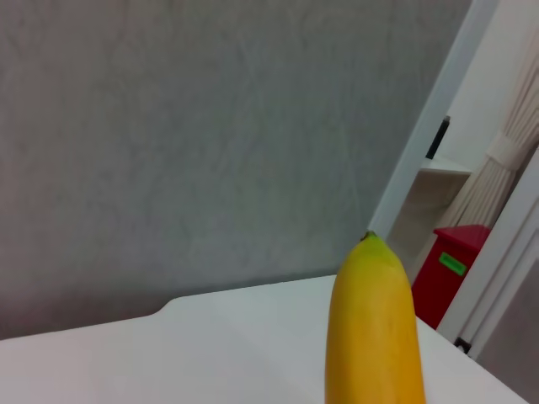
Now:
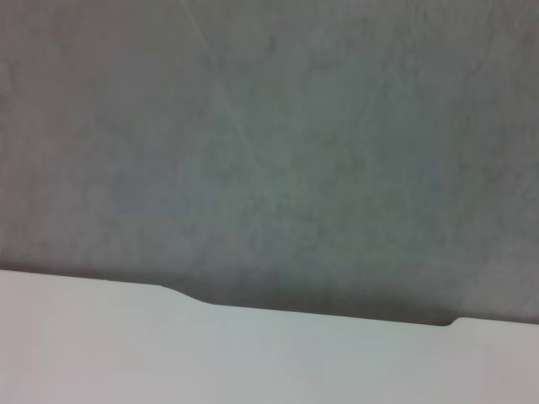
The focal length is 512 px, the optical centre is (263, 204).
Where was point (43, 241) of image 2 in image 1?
out of view
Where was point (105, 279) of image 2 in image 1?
out of view
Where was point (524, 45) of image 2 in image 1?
[169, 12]
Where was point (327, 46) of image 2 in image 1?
out of view
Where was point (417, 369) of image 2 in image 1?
[94, 384]
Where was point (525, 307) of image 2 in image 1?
[245, 271]
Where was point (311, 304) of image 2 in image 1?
out of view
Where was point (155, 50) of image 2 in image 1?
out of view
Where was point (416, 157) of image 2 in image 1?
[69, 147]
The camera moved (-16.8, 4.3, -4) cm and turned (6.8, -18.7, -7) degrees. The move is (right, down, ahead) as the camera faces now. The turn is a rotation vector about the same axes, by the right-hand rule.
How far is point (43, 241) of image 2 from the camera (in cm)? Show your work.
Match in image 1: out of view, so can't triangulate
Depth ≈ 45.1 cm
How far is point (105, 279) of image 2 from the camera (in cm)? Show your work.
Match in image 1: out of view, so can't triangulate
Depth ≈ 48.5 cm
